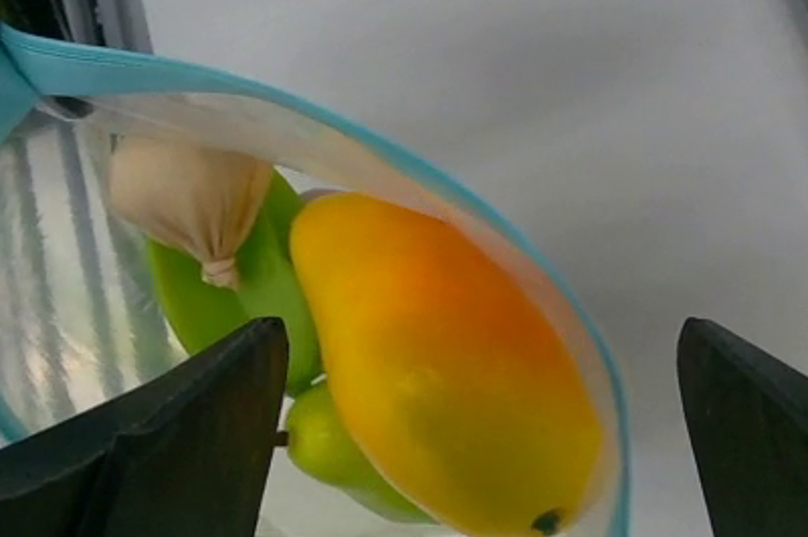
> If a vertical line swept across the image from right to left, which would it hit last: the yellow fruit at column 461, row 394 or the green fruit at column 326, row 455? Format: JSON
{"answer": "the green fruit"}
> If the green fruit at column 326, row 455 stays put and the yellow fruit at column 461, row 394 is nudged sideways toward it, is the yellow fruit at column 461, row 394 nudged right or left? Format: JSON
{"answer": "left"}
